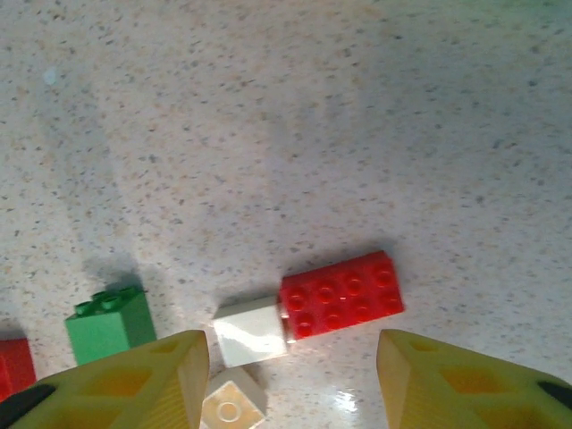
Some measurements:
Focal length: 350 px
Operator: Pixel x=40, y=395 — depth, in cm?
Robot: Around 6.0 centimetres.
Operator: depth from camera for pixel x=438, y=369
Use cm.
Robot: Around 6.8 centimetres.
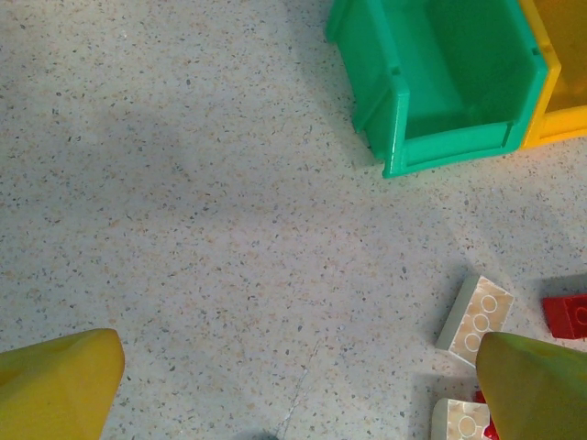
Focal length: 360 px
Operator: Pixel x=275, y=211 — depth, in cm?
Robot: Around 28.0 centimetres.
Operator: depth from camera for pixel x=406, y=69
Use cm.
Robot: Around 32.6 centimetres.
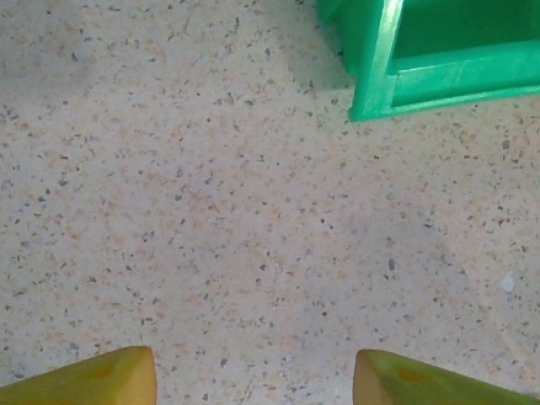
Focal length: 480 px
Operator: Pixel x=300, y=335 — depth, in cm?
Robot: Around 23.5 centimetres.
Operator: depth from camera for pixel x=119, y=207
Use cm.
Robot: Around 22.0 centimetres.
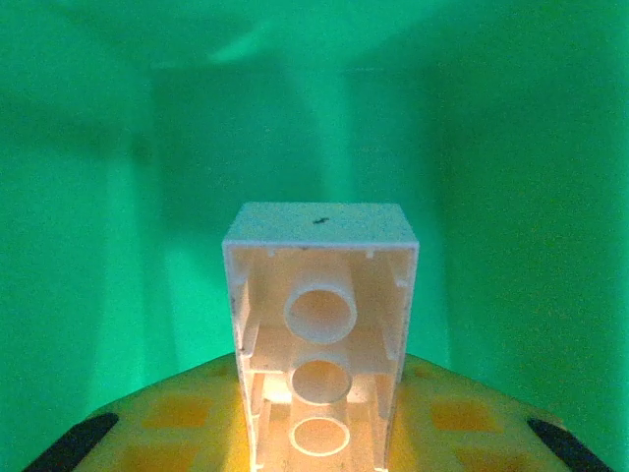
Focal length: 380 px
Operator: Pixel x=110, y=22 — depth, in cm?
Robot: Around 10.0 centimetres.
Operator: depth from camera for pixel x=233, y=452
Use cm.
Robot: Around 6.2 centimetres.
